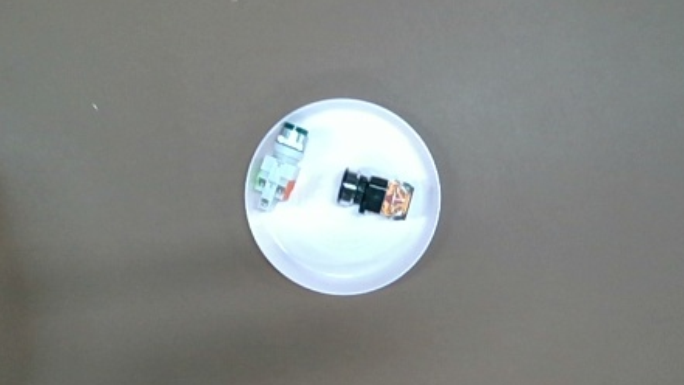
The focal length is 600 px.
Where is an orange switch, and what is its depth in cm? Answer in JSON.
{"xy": [377, 194], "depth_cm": 57.1}
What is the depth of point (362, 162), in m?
0.579
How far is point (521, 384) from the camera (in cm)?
61.1
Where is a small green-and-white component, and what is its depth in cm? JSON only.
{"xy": [284, 165], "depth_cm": 54.5}
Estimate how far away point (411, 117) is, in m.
0.578
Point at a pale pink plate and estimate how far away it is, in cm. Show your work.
Position in the image: (346, 261)
Opposite edges: (343, 98), (343, 295)
Size in pixels = 295 - 98 = 197 px
Real size ≈ 18.8 cm
Distance = focal length · real size / size in pixels = 600 · 18.8 / 197 = 57.3 cm
